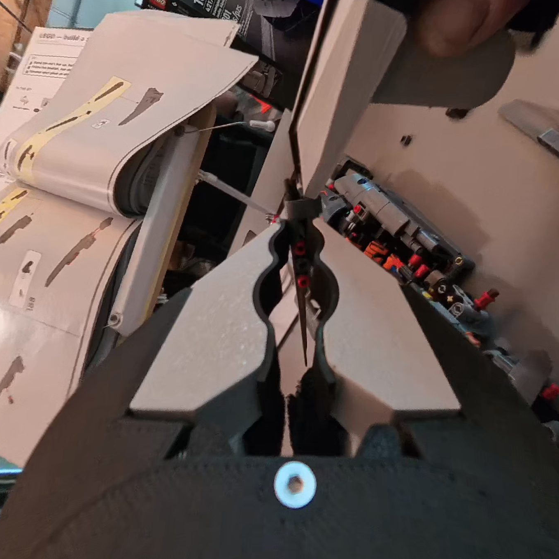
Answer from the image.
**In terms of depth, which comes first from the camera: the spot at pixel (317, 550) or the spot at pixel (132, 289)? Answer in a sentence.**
The closer one is the spot at pixel (317, 550).

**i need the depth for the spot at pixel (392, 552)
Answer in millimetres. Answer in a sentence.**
I'd say 45 mm.

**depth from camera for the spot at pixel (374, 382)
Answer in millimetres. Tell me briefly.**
69 mm or so.

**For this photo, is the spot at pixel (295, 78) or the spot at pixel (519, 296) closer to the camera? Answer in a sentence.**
I'd say the spot at pixel (519, 296).

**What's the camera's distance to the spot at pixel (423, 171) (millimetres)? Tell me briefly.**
Somewhere near 263 mm.

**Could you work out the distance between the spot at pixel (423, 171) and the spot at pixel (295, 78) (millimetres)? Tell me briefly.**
Around 353 mm, point to point.

